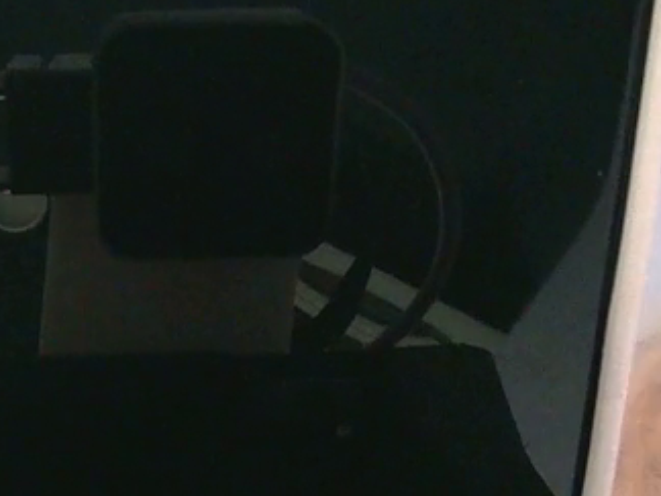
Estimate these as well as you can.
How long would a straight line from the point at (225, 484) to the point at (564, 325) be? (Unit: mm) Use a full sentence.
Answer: The distance of the point at (225, 484) from the point at (564, 325) is about 37 millimetres.
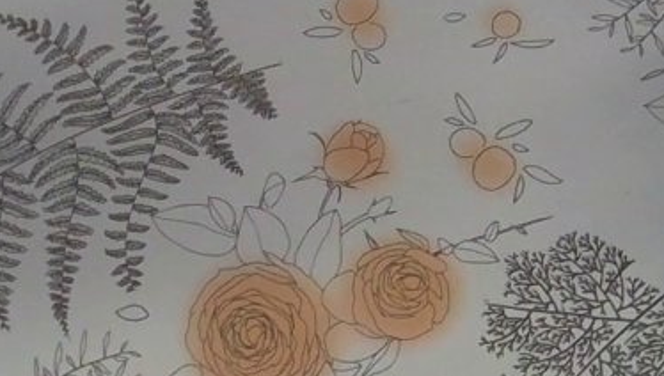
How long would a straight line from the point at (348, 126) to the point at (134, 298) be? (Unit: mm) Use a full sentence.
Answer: The distance of the point at (348, 126) from the point at (134, 298) is about 78 millimetres.
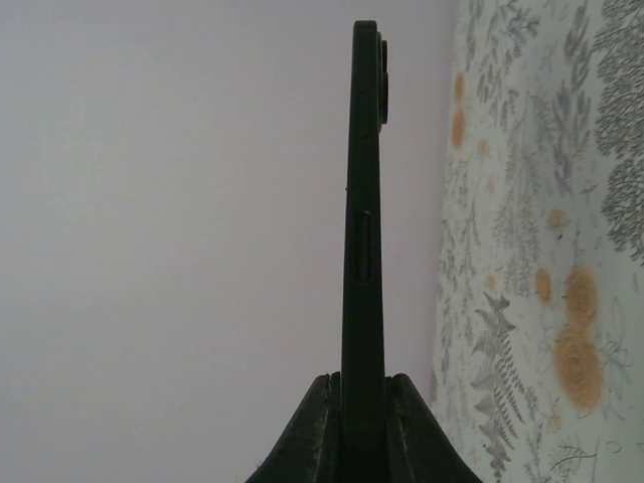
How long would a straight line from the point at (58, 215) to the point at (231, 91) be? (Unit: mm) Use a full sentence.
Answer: The distance of the point at (58, 215) from the point at (231, 91) is about 222 millimetres.
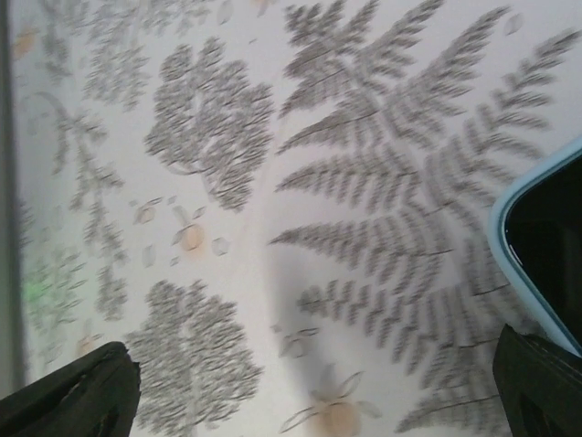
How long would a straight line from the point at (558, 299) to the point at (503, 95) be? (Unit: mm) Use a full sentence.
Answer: The distance of the point at (558, 299) from the point at (503, 95) is about 54 millimetres.
